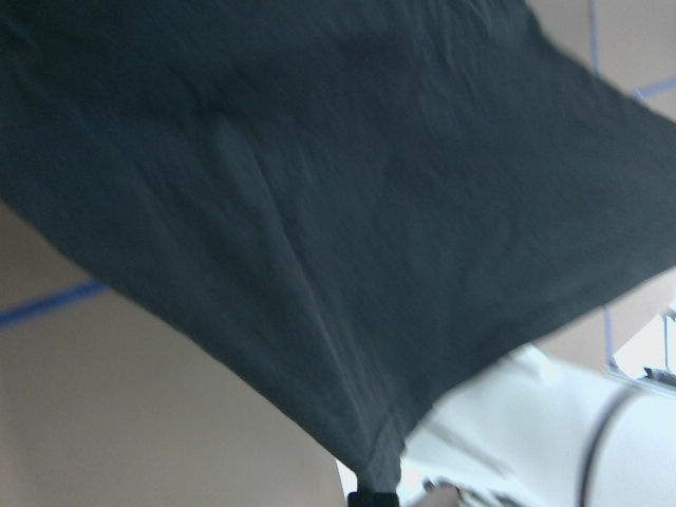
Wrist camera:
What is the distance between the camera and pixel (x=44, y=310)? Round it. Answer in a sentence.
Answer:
The camera is 33 centimetres from pixel (x=44, y=310).
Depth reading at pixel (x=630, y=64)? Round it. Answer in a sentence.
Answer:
It's 70 centimetres away.
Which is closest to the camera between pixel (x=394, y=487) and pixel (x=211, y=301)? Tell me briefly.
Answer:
Pixel (x=394, y=487), by the look of it.
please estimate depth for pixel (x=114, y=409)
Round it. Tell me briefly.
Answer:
Close to 36 centimetres.
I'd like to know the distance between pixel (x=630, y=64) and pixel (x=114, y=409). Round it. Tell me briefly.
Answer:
Approximately 78 centimetres.
